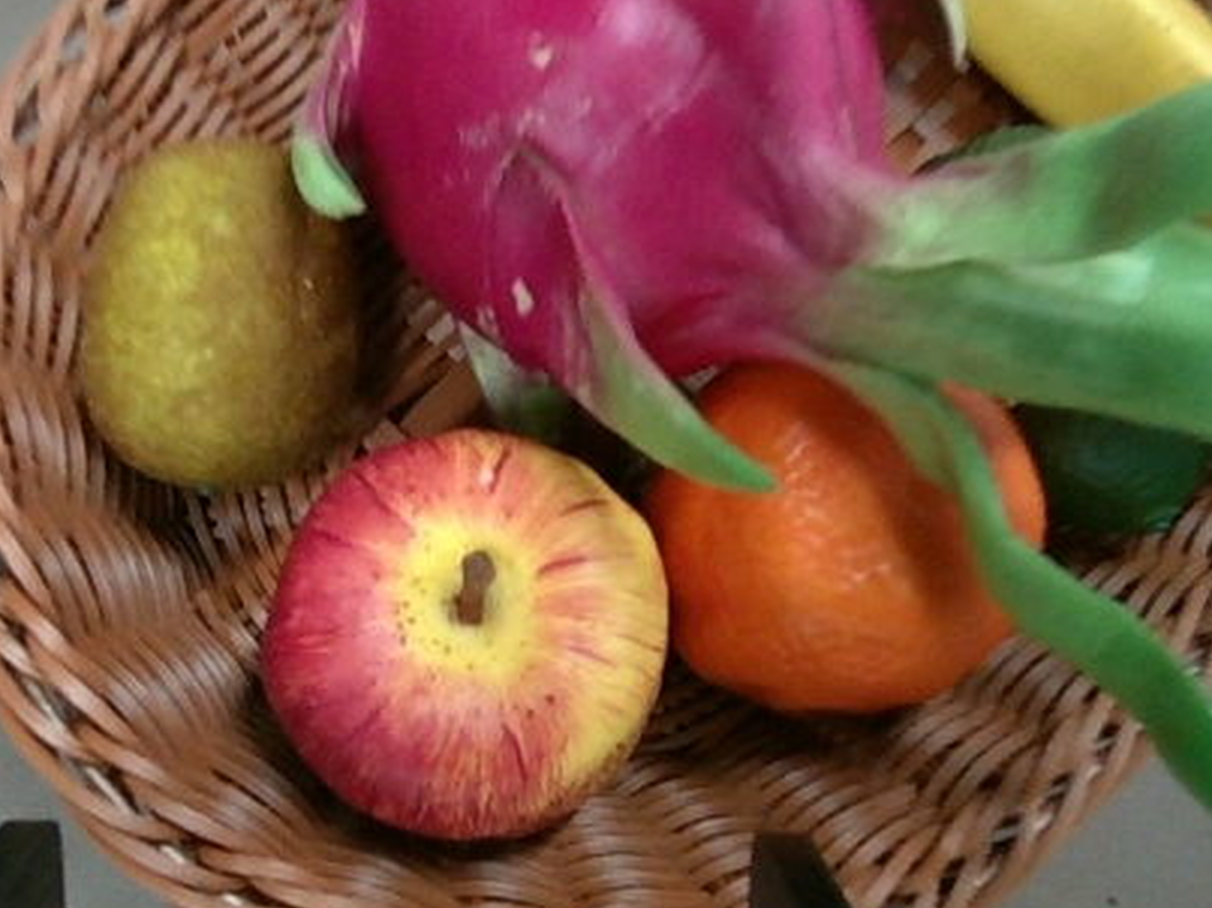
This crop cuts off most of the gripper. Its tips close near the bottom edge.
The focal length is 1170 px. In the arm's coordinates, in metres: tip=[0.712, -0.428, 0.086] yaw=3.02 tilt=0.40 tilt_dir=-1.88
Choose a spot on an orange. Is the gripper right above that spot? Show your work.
Orange: at (828, 593)
Spot straight below the gripper: (406, 888)
Error right in the image ≈ 0.070 m
Error up in the image ≈ 0.046 m
Image right, in the arm's axes = (cos(yaw), sin(yaw)) = (cos(3.02), sin(3.02)) = (-0.993, 0.121)
Image up, in the arm's axes = (-sin(yaw), cos(yaw)) = (-0.121, -0.993)
Move = error right · image right + error up · image up = 0.070 · (-0.993, 0.121) + 0.046 · (-0.121, -0.993) = (-0.075, -0.037) m
New position = tip + move = (0.712, -0.428) + (-0.075, -0.037) = (0.637, -0.465) m
Length of the move = √((-0.075)² + (-0.037)²) = 0.084 m
Lined up (within 0.02 m)? 0.084 ≥ 0.02, so no
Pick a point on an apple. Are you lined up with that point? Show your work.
Apple: at (461, 653)
Spot straight below the gripper: (406, 888)
Error right in the image ≈ 0.009 m
Error up in the image ≈ 0.036 m
Image right, in the arm's axes = (cos(yaw), sin(yaw)) = (cos(3.02), sin(3.02)) = (-0.993, 0.121)
Image up, in the arm's axes = (-sin(yaw), cos(yaw)) = (-0.121, -0.993)
Move = error right · image right + error up · image up = 0.009 · (-0.993, 0.121) + 0.036 · (-0.121, -0.993) = (-0.013, -0.035) m
New position = tip + move = (0.712, -0.428) + (-0.013, -0.035) = (0.699, -0.463) m
Length of the move = √((-0.013)² + (-0.035)²) = 0.037 m
Lined up (within 0.02 m)? 0.037 ≥ 0.02, so no
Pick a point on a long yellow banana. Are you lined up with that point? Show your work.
Long yellow banana: at (1078, 22)
Spot straight below the gripper: (406, 888)
Error right in the image ≈ 0.150 m
Error up in the image ≈ 0.180 m
Image right, in the arm's axes = (cos(yaw), sin(yaw)) = (cos(3.02), sin(3.02)) = (-0.993, 0.121)
Image up, in the arm's axes = (-sin(yaw), cos(yaw)) = (-0.121, -0.993)
Move = error right · image right + error up · image up = 0.150 · (-0.993, 0.121) + 0.180 · (-0.121, -0.993) = (-0.171, -0.161) m
New position = tip + move = (0.712, -0.428) + (-0.171, -0.161) = (0.541, -0.589) m
Length of the move = √((-0.171)² + (-0.161)²) = 0.235 m
Lined up (within 0.02 m)? 0.235 ≥ 0.02, so no
